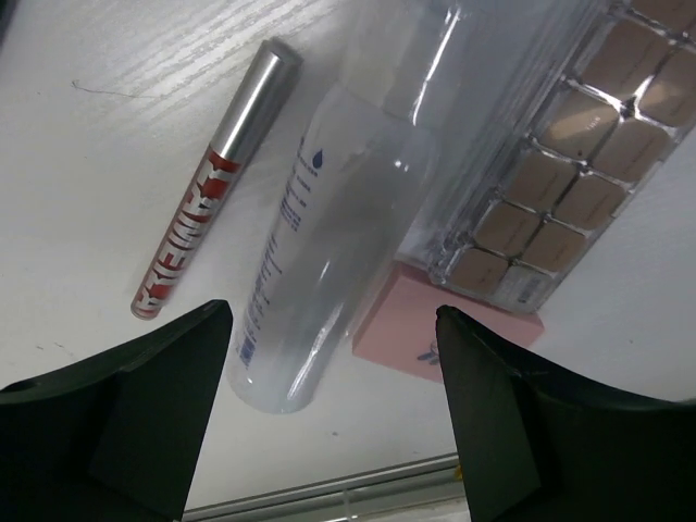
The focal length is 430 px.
1. Is it the case that the spot at x=371, y=146 is closer to the camera than the spot at x=214, y=270?
yep
2. Is it the case that the spot at x=124, y=291 is closer to the camera than the spot at x=269, y=255?
nope
3. Is it the case that the spot at x=218, y=135 is closer to the camera than the spot at x=44, y=330?
yep
4. how far away is the spot at x=371, y=146 from the spot at x=218, y=135
Tell me briefly.
approx 2.4 inches
5. what is distance between the spot at x=124, y=291 and the spot at x=44, y=330
Tell me briefly.
Straight line: 2.2 inches.
6. Please estimate how far the spot at x=214, y=270 lies from the spot at x=605, y=144. Tell me briefly.
Close to 6.2 inches.
